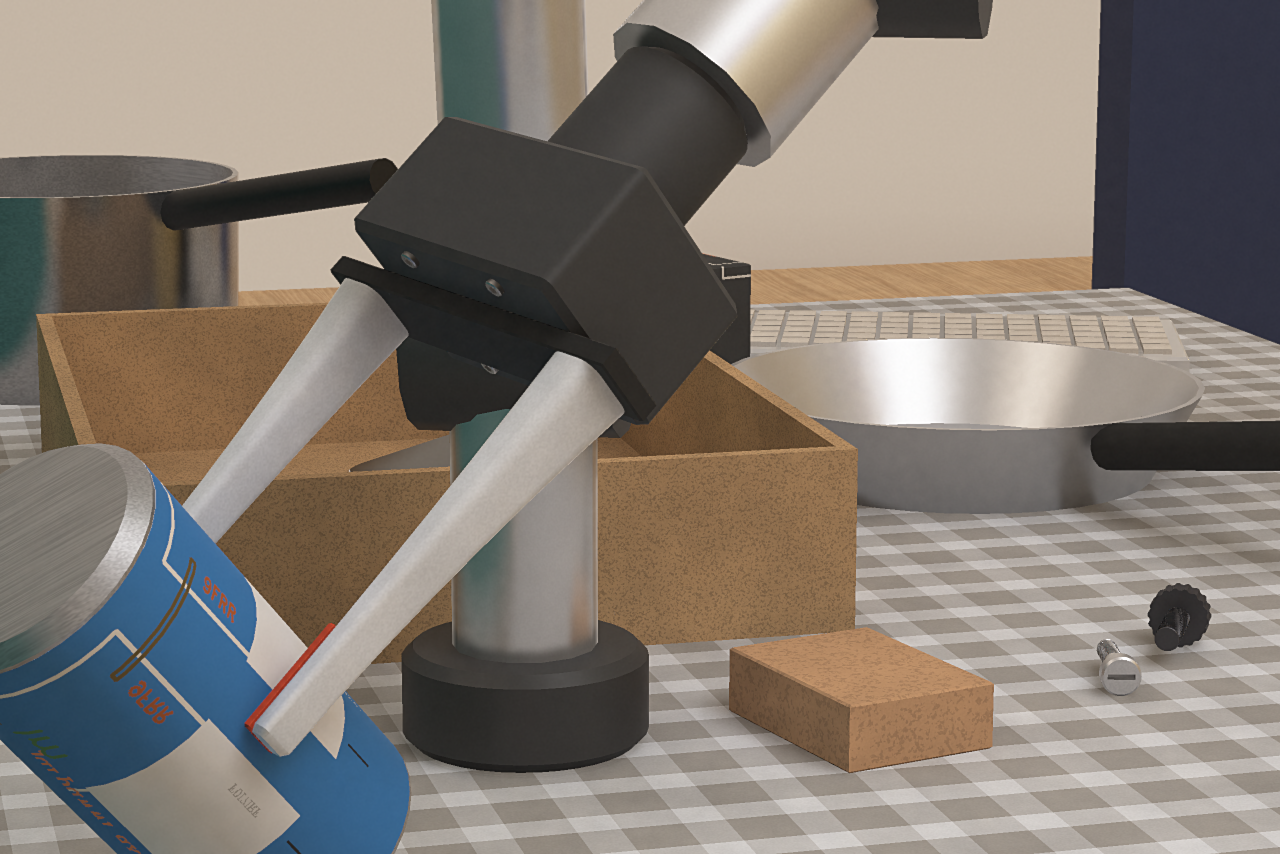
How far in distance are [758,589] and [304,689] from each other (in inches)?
20.94

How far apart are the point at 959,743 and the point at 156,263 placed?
0.745 meters

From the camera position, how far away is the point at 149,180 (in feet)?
5.998

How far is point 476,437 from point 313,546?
144 millimetres

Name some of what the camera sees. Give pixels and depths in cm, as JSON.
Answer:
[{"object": "box", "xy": [861, 699], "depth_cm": 104.5}]

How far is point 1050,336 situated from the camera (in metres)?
1.784

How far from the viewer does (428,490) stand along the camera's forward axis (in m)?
1.165

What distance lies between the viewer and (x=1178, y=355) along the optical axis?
5.711 feet

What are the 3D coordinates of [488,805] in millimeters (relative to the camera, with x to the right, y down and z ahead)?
(-50, 126, 1010)

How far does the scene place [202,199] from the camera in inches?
64.73

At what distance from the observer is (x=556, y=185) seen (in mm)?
733

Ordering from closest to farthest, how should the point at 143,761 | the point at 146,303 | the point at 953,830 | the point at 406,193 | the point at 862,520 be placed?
the point at 143,761, the point at 406,193, the point at 953,830, the point at 862,520, the point at 146,303

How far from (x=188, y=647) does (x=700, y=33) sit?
0.204 metres

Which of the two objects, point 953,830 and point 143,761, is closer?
point 143,761

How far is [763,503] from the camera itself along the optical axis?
120.0 centimetres

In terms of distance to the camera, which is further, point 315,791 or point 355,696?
point 355,696

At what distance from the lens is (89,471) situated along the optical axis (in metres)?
0.684

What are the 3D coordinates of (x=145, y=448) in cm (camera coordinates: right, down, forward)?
(-25.0, 1.1, 153.3)
